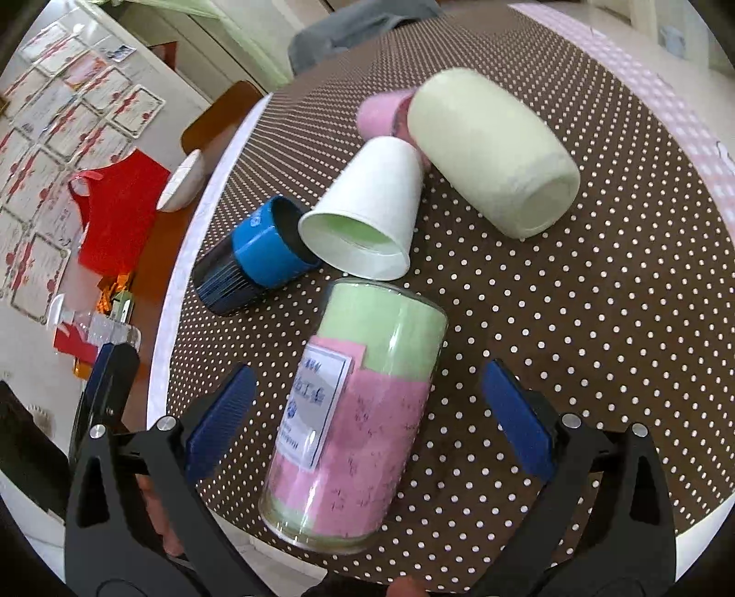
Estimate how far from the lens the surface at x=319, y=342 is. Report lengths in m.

about 0.122 m

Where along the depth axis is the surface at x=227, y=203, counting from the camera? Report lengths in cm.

about 38.7 cm

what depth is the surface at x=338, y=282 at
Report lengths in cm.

about 13.2 cm

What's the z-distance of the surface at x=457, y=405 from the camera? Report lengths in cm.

about 14.1 cm

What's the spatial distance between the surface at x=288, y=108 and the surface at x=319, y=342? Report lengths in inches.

about 20.0 in

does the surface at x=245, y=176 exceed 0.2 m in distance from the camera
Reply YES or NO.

YES

